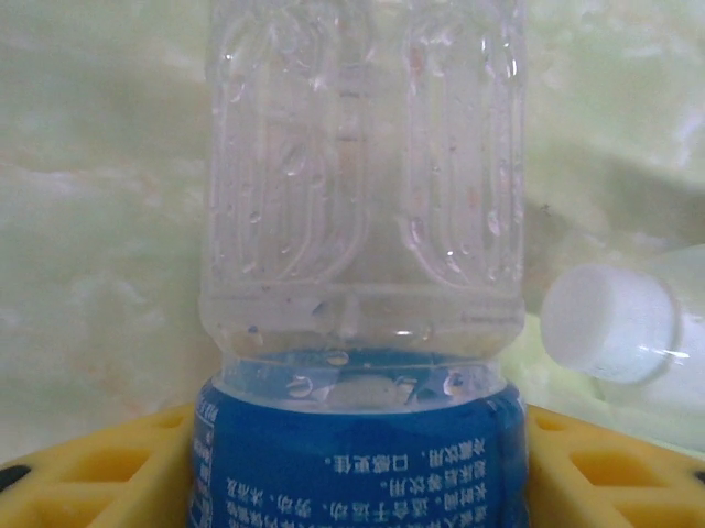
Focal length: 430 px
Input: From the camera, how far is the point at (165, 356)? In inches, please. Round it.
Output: 5 in
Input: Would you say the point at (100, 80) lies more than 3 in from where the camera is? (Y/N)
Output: Y
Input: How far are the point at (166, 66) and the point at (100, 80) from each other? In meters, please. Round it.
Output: 0.02 m
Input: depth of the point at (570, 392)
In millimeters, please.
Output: 145 mm
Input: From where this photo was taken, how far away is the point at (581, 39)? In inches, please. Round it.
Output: 7 in
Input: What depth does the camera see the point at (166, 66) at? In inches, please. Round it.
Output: 5 in
